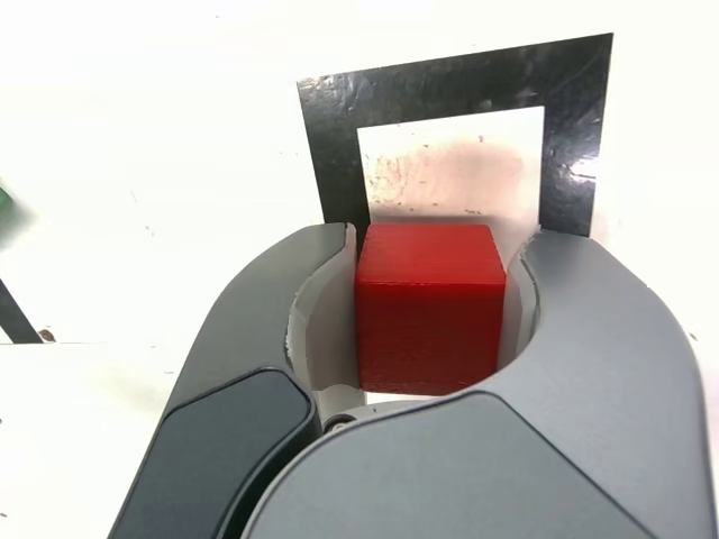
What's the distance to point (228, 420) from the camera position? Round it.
About 7 cm.
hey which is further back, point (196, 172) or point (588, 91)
Point (196, 172).
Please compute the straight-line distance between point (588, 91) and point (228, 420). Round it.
About 14 cm.
